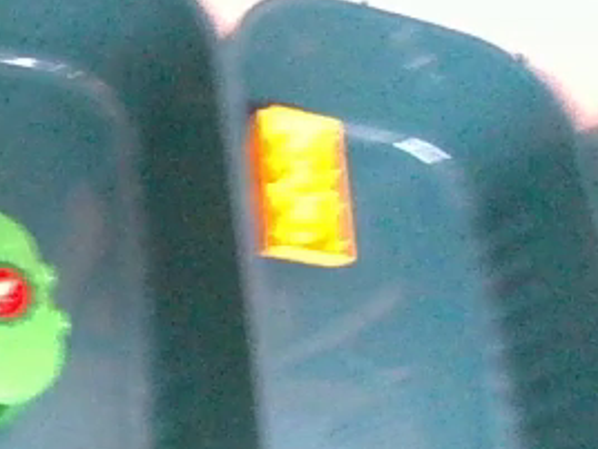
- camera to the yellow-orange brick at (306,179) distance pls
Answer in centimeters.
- 35.5 cm
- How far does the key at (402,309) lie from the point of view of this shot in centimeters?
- not visible
